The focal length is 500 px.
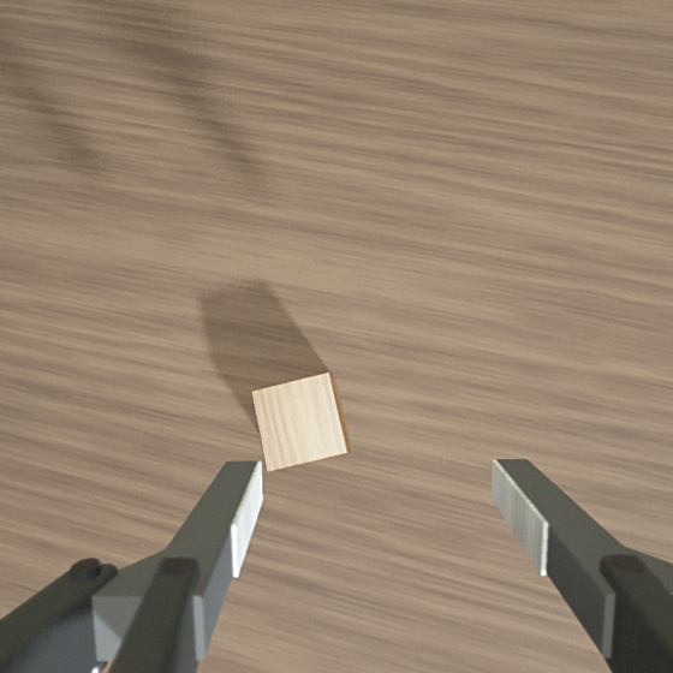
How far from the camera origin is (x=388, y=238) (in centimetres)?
24.8

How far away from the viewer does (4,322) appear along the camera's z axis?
0.26 meters

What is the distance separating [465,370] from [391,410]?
0.127 ft

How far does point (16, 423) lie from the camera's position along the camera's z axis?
24.8 cm

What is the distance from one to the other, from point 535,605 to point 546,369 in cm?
10.0

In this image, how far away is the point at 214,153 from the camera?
0.27m

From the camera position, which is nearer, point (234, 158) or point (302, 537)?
point (302, 537)

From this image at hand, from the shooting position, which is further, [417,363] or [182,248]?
[182,248]

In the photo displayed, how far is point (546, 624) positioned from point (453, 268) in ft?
0.52

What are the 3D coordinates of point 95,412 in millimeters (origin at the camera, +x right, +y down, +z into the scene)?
(-117, 37, 245)

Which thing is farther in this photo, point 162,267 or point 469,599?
point 162,267

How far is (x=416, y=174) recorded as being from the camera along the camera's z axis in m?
0.25

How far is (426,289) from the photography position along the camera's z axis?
0.24 meters

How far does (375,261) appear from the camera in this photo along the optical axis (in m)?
0.25

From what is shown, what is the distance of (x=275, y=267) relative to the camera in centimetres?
25.1

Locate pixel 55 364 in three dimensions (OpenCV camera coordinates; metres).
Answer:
(-0.140, 0.014, 0.252)

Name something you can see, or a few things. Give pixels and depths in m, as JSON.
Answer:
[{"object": "cube", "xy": [301, 421], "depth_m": 0.202}]

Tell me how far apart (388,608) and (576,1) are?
31.3 cm
